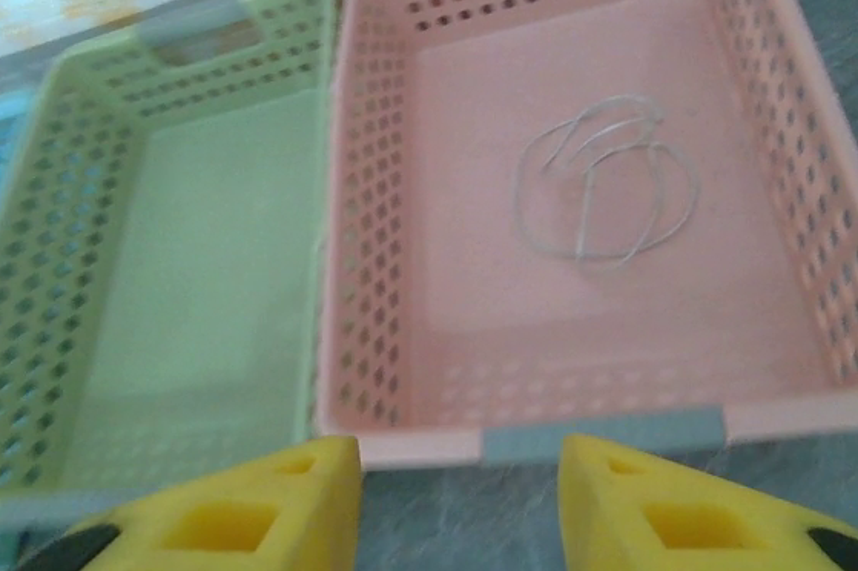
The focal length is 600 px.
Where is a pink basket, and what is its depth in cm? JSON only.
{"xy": [775, 323], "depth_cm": 27.4}
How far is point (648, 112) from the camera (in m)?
0.34
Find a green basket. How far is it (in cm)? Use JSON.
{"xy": [140, 323], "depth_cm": 37.8}
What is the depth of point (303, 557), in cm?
6.4
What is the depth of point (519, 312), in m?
0.31
